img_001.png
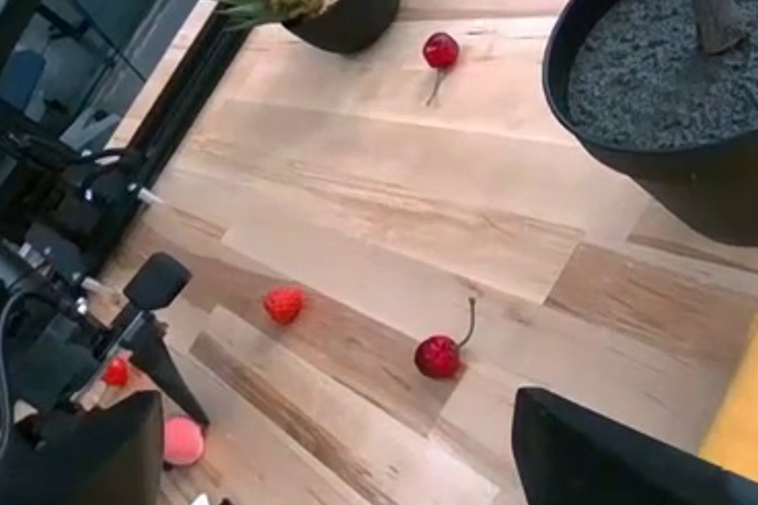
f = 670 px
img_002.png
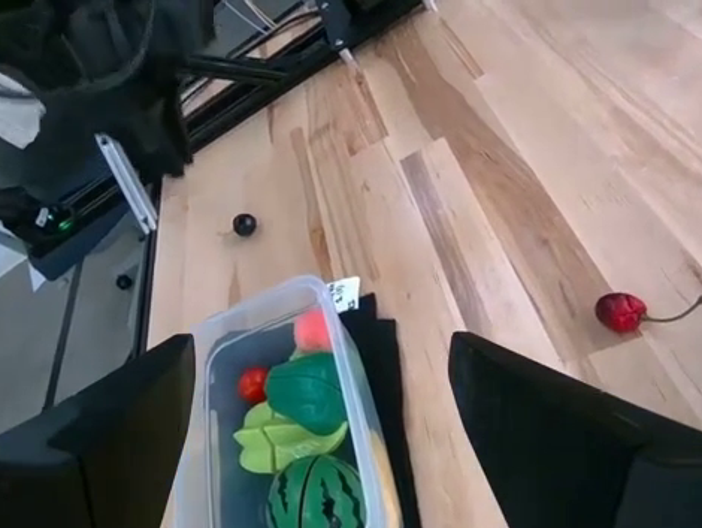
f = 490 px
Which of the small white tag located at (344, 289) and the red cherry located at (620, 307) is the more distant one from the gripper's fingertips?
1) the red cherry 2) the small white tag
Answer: 2) the small white tag
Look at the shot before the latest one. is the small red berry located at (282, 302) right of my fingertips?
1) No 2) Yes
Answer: 1) No
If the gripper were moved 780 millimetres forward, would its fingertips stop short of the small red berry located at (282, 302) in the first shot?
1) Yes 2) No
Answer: 2) No
